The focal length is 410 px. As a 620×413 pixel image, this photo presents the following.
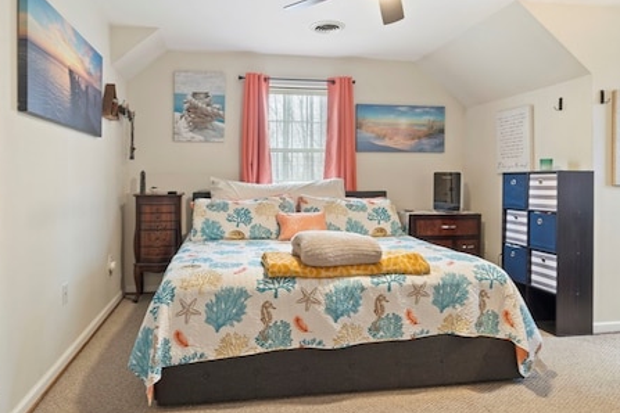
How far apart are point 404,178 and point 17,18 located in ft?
12.0

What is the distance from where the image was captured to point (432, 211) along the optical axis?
4376 millimetres

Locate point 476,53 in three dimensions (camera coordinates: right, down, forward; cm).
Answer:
(149, -138, 371)

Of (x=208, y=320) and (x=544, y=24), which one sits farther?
(x=544, y=24)

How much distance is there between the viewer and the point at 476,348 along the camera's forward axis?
2.33 m

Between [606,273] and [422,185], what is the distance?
1.84m

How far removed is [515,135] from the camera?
3.87m

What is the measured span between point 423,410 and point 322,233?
102 centimetres

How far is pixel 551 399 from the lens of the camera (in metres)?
2.20

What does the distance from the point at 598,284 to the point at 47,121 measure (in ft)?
12.7

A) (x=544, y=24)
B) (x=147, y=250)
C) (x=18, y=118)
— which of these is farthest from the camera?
(x=147, y=250)

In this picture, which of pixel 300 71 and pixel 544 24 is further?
pixel 300 71

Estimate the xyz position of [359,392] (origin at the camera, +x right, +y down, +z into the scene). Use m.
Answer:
(0.26, 0.99, 2.23)

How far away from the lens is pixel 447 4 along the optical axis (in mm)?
3015

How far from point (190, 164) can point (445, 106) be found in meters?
2.85

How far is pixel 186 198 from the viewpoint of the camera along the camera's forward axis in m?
4.07

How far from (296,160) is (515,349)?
8.77 ft

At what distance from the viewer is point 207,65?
4060 millimetres

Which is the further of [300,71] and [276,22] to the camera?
[300,71]

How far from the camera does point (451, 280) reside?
89.4 inches

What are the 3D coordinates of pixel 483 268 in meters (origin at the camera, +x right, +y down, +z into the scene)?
(0.97, 0.34, 2.37)

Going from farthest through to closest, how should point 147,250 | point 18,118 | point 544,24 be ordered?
point 147,250, point 544,24, point 18,118

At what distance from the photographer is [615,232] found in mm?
3226
